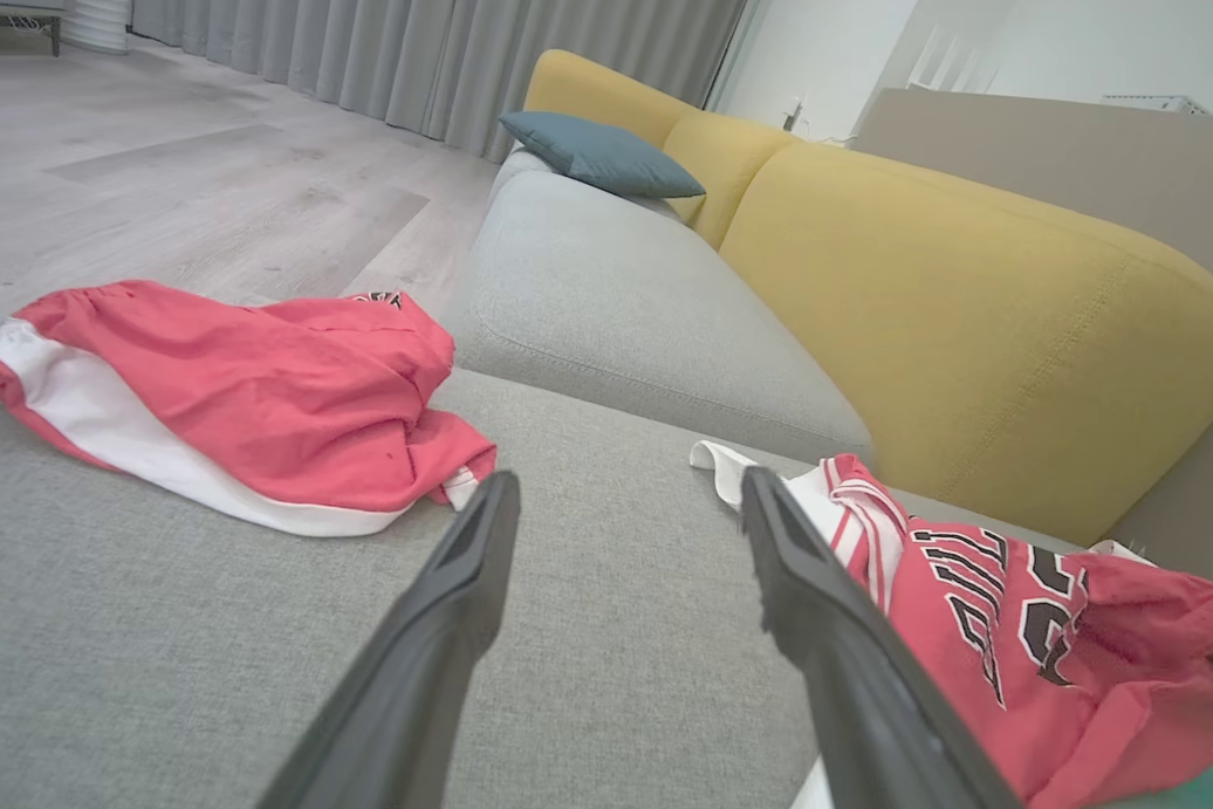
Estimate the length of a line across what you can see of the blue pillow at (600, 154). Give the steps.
True span ≈ 64.1 cm
Opposite edges: (501, 117), (703, 193)
Span in pixels = √((703 − 501)² + (193 − 117)²) = 216 px
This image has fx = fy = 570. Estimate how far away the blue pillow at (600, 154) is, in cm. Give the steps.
Distance from the camera = focal length × true span ÷ span in pixels = 570 × 64.1 ÷ 216 = 169.2 cm
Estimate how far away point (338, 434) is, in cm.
25.5
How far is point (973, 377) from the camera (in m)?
0.68
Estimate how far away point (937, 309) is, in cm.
76.0
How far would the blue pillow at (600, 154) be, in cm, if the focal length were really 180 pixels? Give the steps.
Distance from the camera = focal length × true span ÷ span in pixels = 180 × 64.1 ÷ 216 = 53.4 cm
